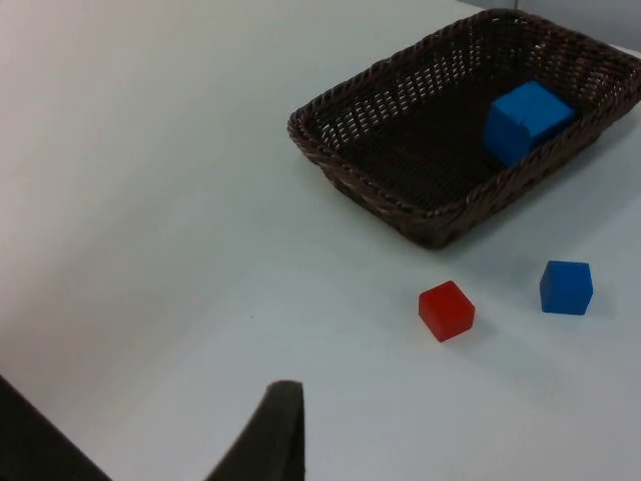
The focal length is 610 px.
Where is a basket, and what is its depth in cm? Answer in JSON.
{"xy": [371, 184], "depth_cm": 47.1}
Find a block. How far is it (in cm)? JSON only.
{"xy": [526, 120], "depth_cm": 50.8}
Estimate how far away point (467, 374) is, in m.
0.43
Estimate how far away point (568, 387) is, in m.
0.42
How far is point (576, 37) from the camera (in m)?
0.58
